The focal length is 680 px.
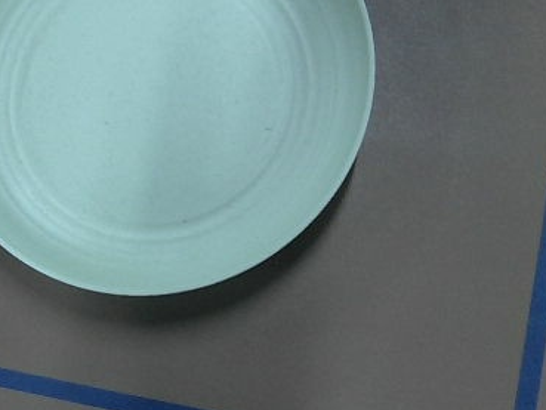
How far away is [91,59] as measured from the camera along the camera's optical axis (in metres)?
0.377

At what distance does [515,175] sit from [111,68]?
0.727ft

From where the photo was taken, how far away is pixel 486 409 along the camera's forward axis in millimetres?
345

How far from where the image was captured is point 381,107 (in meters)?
0.376

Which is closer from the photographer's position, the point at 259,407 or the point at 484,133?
the point at 259,407

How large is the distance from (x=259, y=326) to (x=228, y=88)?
0.423 ft

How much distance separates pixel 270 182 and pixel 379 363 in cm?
10.8

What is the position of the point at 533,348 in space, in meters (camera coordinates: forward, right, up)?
(0.350, 0.128, -0.072)

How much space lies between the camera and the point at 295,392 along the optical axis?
0.348 m

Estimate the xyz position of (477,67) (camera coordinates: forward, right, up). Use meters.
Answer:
(0.379, 0.107, 0.072)

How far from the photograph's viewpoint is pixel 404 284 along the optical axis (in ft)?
1.173

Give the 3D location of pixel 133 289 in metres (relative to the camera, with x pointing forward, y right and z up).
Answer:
(0.331, -0.069, -0.042)

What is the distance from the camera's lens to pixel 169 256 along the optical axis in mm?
348

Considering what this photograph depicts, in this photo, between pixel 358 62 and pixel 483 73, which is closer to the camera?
pixel 358 62

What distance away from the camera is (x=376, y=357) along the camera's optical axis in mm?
351

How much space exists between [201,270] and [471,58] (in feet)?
0.597

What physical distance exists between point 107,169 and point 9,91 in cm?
7.1

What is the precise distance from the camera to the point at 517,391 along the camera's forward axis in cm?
34.7

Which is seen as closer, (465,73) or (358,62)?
(358,62)

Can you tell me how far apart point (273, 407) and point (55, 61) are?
22.3 cm

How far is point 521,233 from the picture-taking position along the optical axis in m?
0.361
